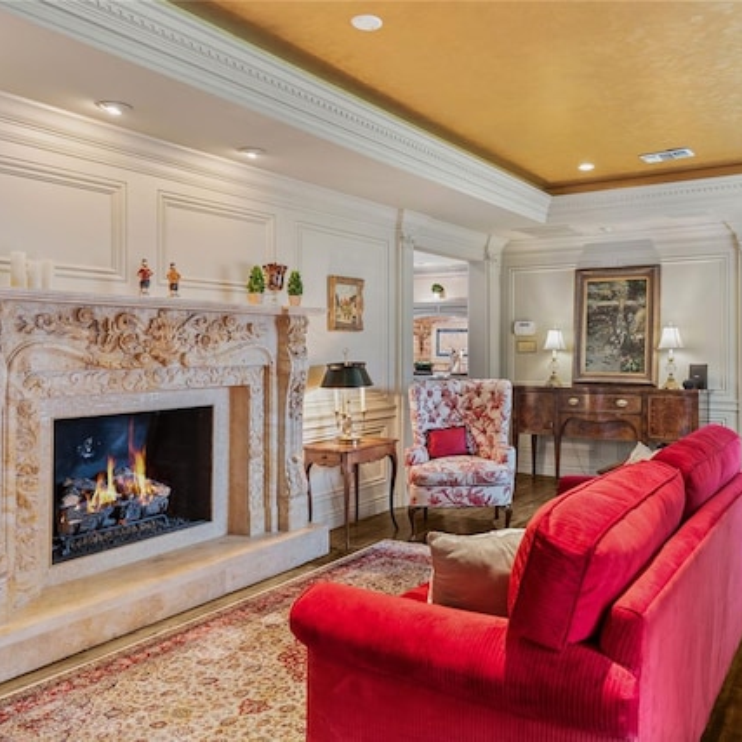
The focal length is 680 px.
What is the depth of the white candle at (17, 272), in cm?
297.3
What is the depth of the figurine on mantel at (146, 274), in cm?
352.1
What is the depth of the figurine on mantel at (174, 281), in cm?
365.6
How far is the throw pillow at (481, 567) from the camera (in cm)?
177.4
